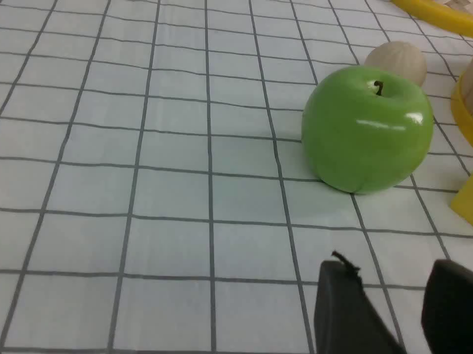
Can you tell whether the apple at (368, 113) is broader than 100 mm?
no
